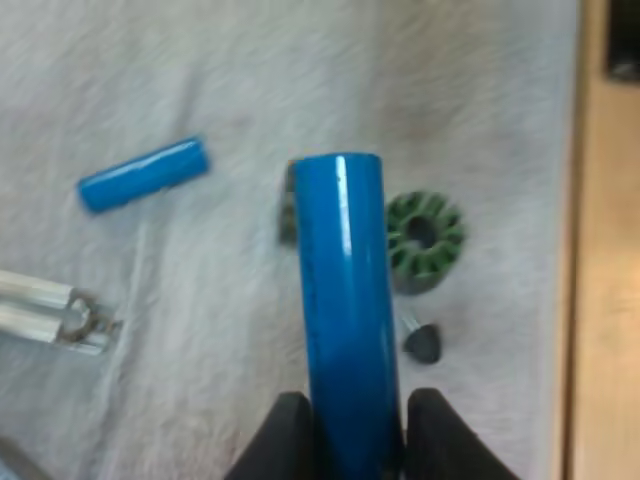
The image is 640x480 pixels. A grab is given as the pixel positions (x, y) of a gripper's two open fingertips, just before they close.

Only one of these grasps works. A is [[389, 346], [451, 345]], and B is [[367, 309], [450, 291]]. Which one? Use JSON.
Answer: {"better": "A", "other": "misses"}

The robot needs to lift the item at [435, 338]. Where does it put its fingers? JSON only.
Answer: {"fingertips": [[377, 354], [463, 336]]}

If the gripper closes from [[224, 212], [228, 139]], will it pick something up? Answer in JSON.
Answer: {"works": false, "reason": "slips"}

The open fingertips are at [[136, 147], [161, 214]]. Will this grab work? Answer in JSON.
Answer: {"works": true}

